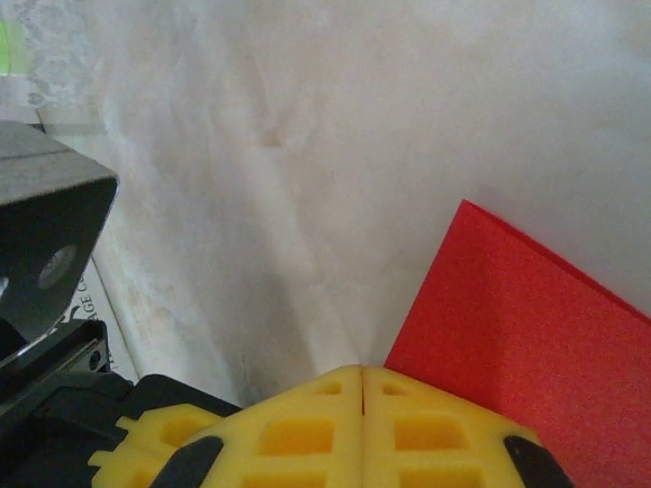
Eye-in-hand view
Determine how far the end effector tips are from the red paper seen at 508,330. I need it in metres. approx 0.038 m
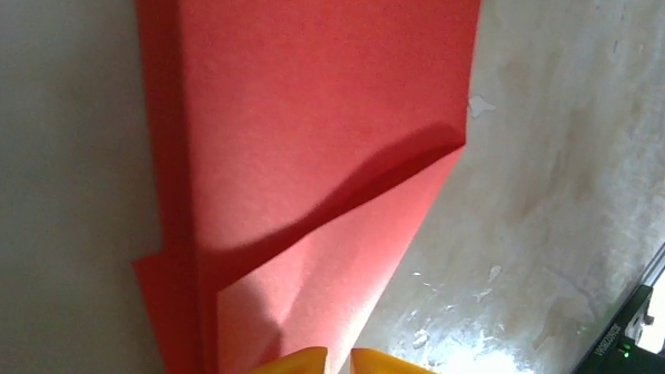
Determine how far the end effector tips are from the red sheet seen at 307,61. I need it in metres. approx 0.063 m
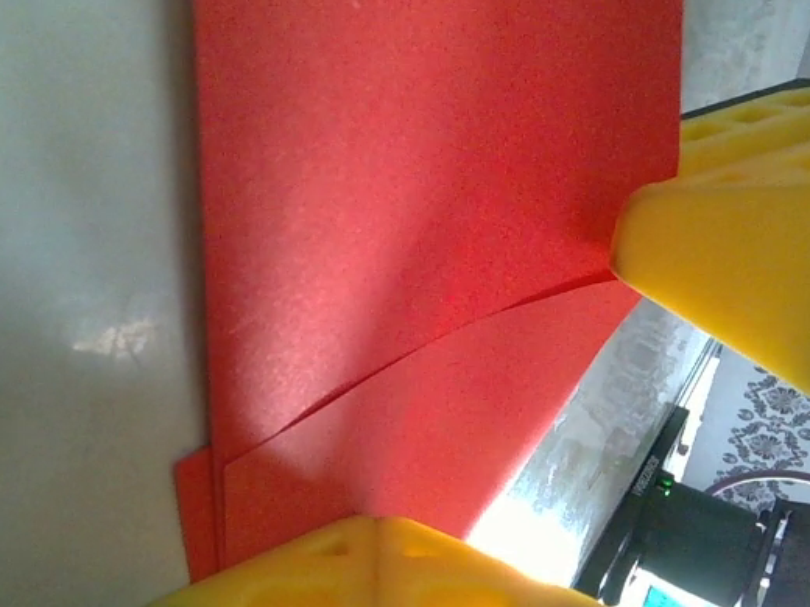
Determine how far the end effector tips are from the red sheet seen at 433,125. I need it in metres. approx 0.062 m
